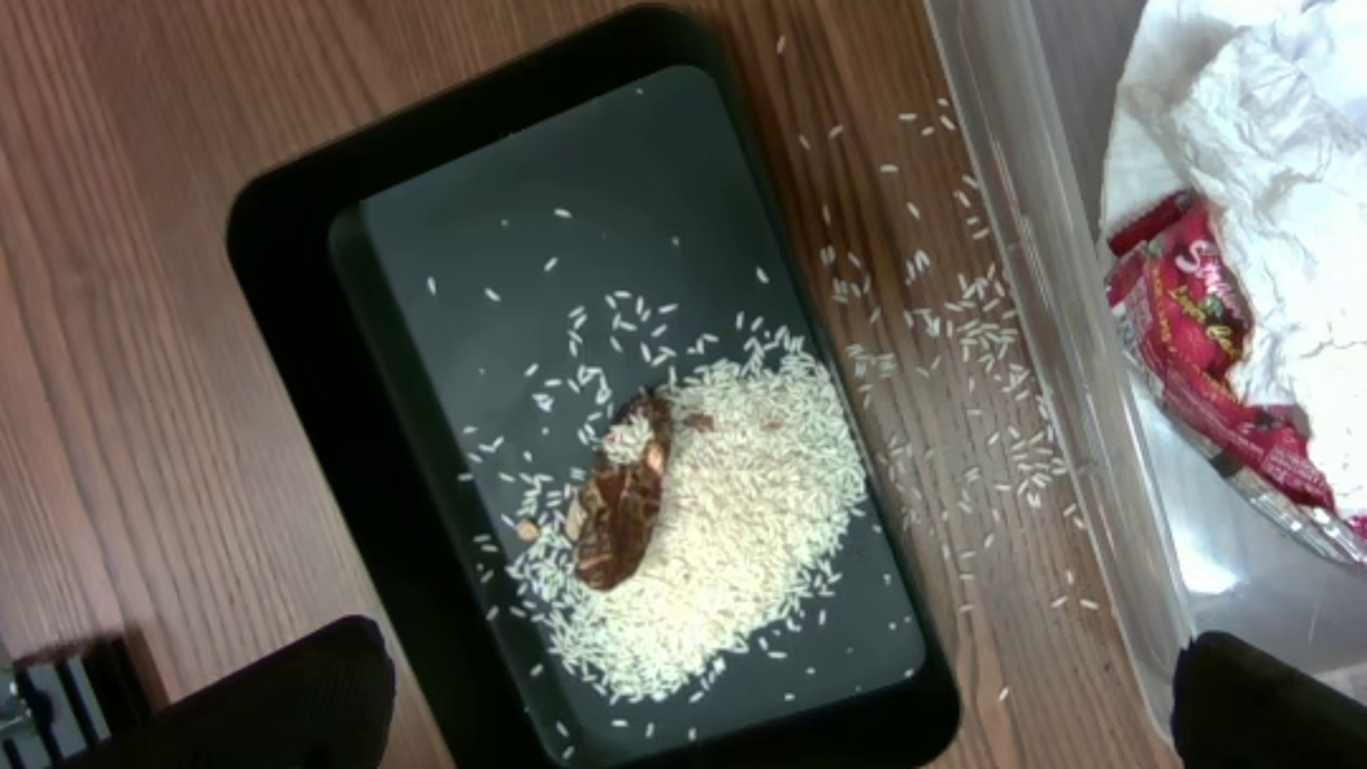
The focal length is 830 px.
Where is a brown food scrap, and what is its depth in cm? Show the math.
Position in the image: (618, 499)
Edge pixels: (584, 486), (659, 498)
Span in pixels = √((659 − 584)² + (498 − 486)²) = 76 px
Actual span ≈ 2.7 cm
Distance = focal length × actual span / span in pixels = 830 × 2.7 / 76 = 29.5 cm
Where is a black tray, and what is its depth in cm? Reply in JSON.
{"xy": [596, 132], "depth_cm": 29.6}
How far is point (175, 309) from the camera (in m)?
0.327
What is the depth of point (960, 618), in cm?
31.4
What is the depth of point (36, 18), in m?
0.315
